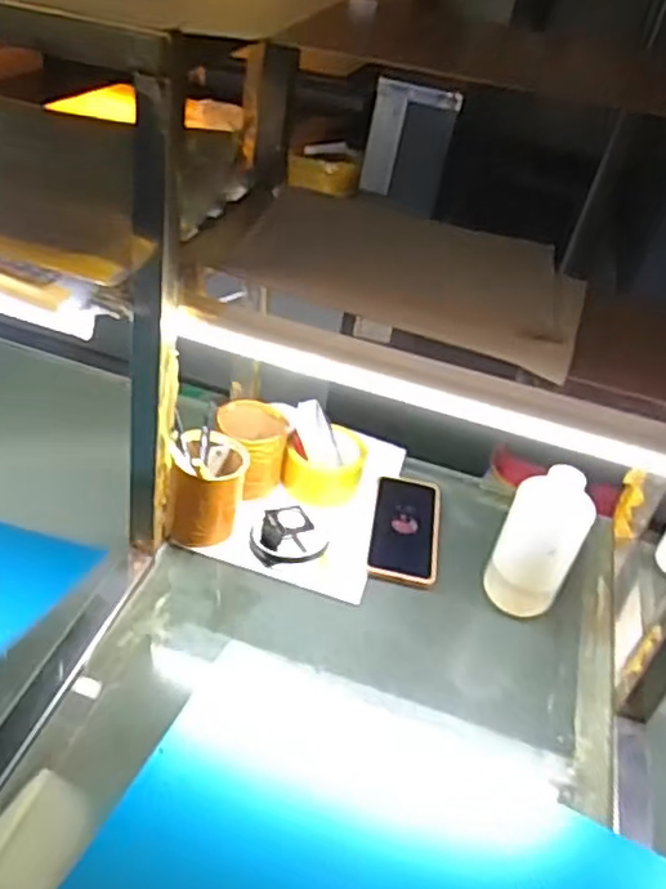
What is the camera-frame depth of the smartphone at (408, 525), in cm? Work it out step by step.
Edge pixels: (403, 478), (403, 583)
True span across the view: about 12.3 cm
Apparent span = 583 - 478 = 105 px
Focal length: about 770 px
Depth = focal length * true span / apparent span = 770 * 12.3 / 105 = 90.2 cm
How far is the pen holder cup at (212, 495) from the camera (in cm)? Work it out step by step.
Edge pixels: (203, 426), (197, 548)
True span across the view: about 13.3 cm
Apparent span = sqrt((203 - 197)^2 + (548 - 426)^2) = 122 px
Depth = focal length * true span / apparent span = 770 * 13.3 / 122 = 83.9 cm
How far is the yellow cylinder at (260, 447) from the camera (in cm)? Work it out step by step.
Edge pixels: (252, 399), (252, 500)
True span across the view: about 12.1 cm
Apparent span = 500 - 399 = 101 px
Depth = focal length * true span / apparent span = 770 * 12.1 / 101 = 92.2 cm
